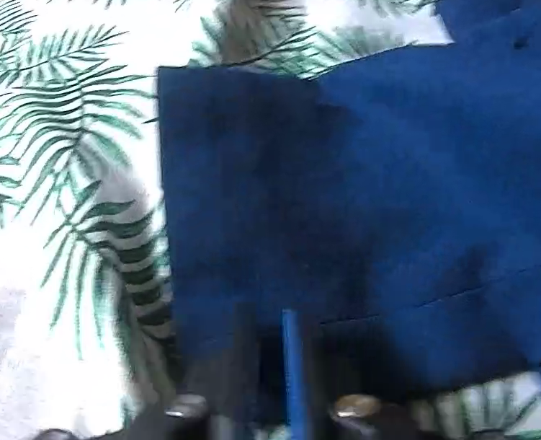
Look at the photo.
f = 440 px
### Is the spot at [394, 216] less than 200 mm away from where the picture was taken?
Yes

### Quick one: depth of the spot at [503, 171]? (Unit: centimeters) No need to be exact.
14

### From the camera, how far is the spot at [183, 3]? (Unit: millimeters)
229

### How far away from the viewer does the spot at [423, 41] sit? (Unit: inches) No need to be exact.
9

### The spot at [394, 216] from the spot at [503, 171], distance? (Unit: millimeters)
46

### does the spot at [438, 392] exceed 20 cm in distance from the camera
No

